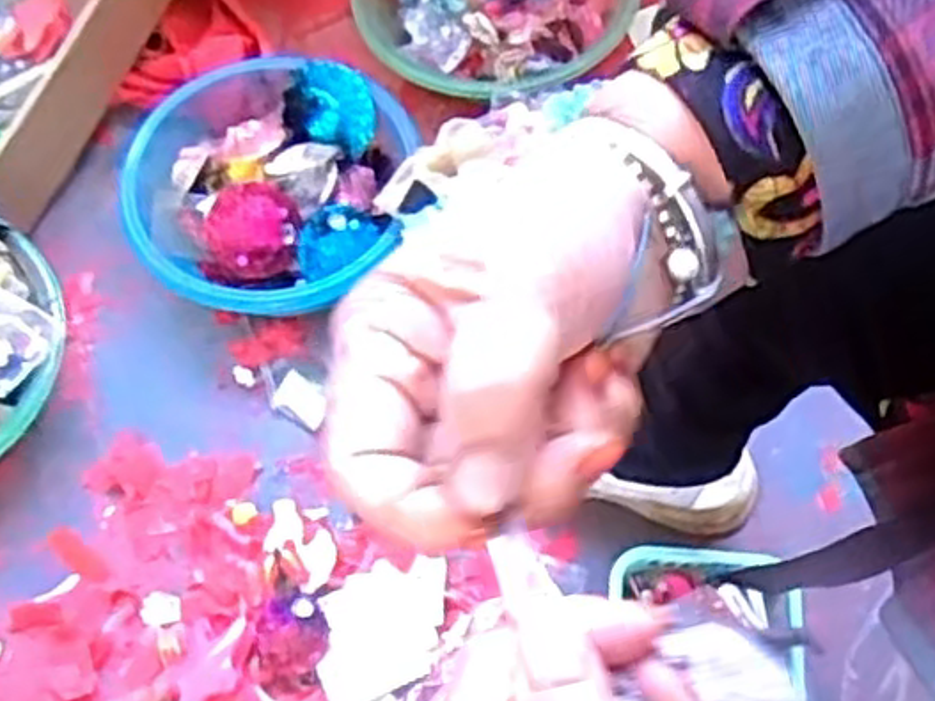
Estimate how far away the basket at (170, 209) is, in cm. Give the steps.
Opposite edges: (127, 148), (420, 146)
Real size ≈ 22.8 cm
Size in the image = √((420 - 127)² + (148 - 146)²) = 293 px
Focal length ≈ 1080 px
Distance from the camera = focal length × real size / size in the image = 1080 × 22.8 / 293 = 84.0 cm
